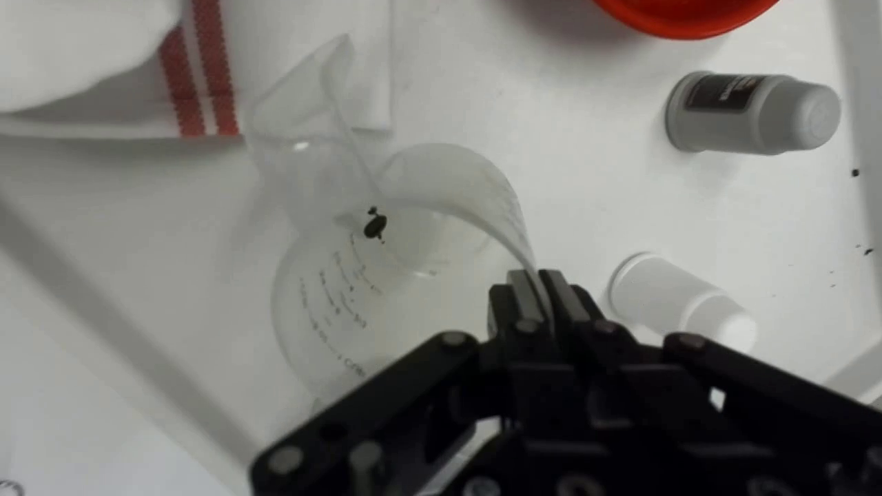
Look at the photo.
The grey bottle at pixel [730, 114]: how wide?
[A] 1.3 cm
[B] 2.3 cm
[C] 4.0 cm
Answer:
[C] 4.0 cm
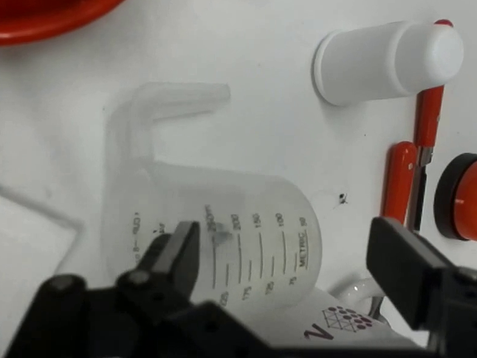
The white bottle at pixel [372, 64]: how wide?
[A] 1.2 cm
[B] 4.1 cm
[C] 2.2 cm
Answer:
[B] 4.1 cm
